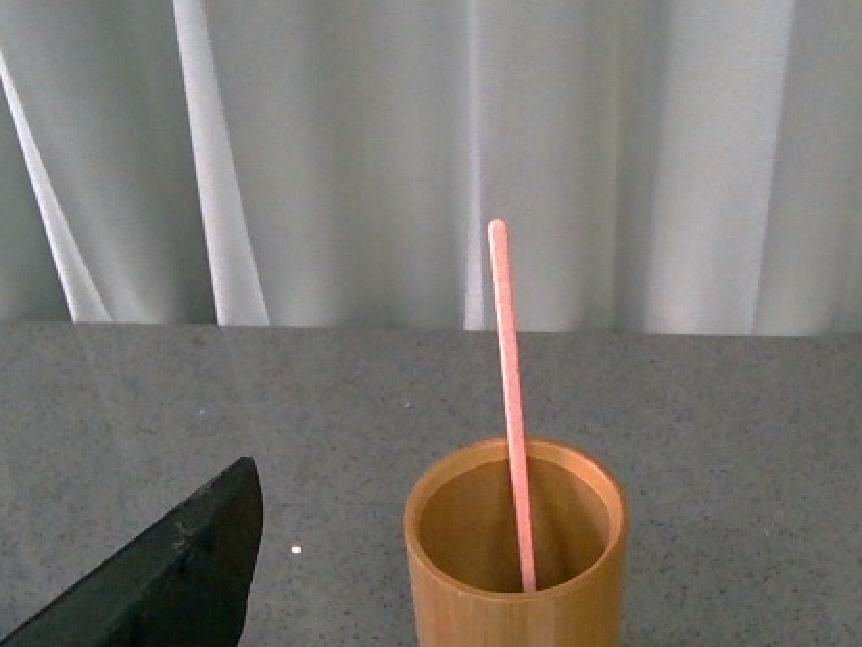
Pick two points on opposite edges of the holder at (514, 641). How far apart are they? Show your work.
Real size: about 7.5 cm
Edge pixels: (416, 612), (620, 612)
Apparent size = 620 - 416 = 204 px
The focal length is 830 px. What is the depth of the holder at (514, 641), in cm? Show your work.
Distance = focal length * real size / apparent size = 830 * 7.5 / 204 = 30.5 cm
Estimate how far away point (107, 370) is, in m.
0.62
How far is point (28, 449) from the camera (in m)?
0.54
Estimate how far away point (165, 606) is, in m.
0.08
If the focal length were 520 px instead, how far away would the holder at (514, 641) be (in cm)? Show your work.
Distance = focal length * real size / apparent size = 520 * 7.5 / 204 = 19.1 cm
